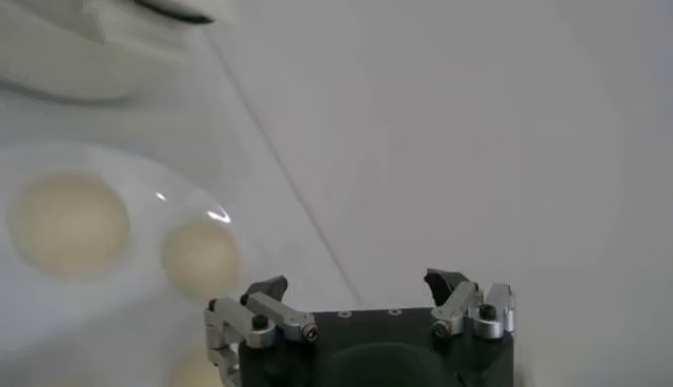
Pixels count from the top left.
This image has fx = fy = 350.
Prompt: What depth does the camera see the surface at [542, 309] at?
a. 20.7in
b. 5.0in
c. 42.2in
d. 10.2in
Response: a

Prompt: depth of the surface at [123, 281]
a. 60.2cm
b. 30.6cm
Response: b

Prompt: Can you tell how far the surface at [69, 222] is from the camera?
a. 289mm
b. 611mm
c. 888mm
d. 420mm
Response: a

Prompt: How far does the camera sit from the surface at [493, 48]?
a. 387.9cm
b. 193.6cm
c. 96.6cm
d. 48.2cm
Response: d

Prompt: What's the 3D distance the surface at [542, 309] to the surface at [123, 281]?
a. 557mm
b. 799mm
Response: a

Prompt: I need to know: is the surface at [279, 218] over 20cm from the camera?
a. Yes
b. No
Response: a

